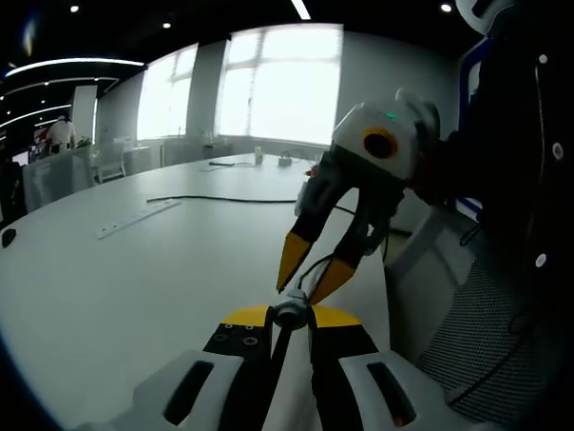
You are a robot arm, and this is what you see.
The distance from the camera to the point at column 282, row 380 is 15 centimetres.
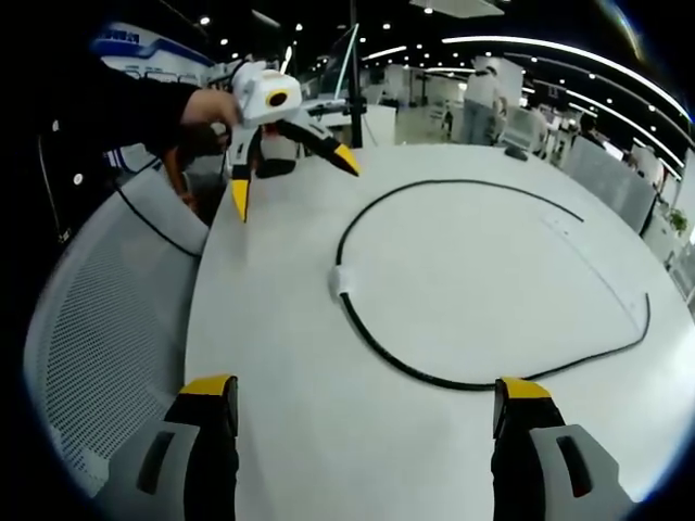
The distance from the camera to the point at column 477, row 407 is 14 centimetres.
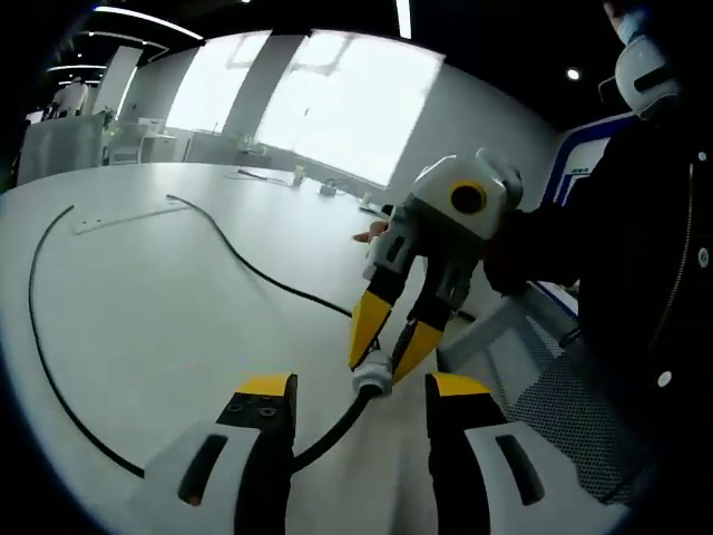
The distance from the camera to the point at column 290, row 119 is 236 centimetres.
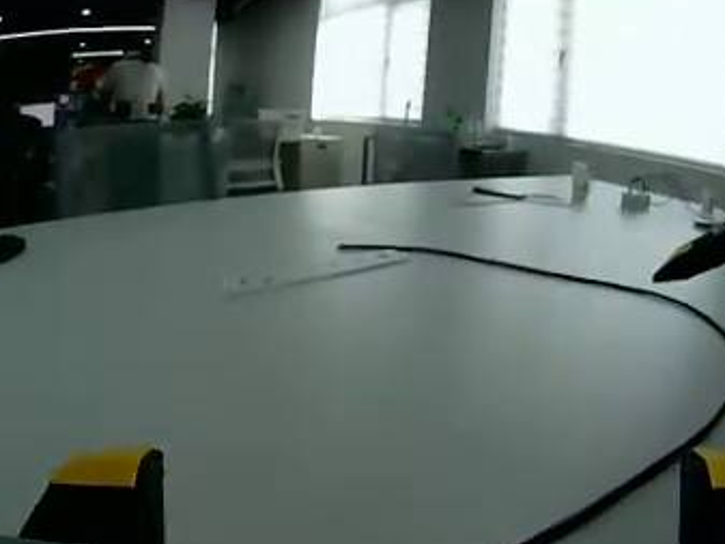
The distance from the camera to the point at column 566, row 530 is 23 centimetres.
